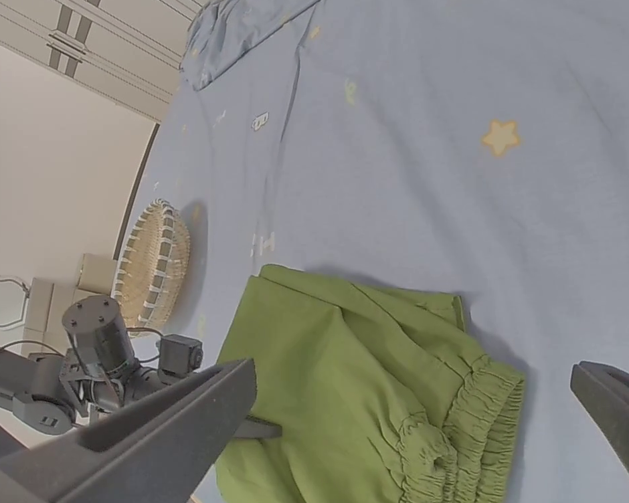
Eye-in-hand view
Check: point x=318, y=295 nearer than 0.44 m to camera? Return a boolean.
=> True
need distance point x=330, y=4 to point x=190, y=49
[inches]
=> 29.6
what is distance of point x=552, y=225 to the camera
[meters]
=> 0.204
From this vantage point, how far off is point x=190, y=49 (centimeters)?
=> 109.4
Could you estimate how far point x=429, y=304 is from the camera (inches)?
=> 10.2
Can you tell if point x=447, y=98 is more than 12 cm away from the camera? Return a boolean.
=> True
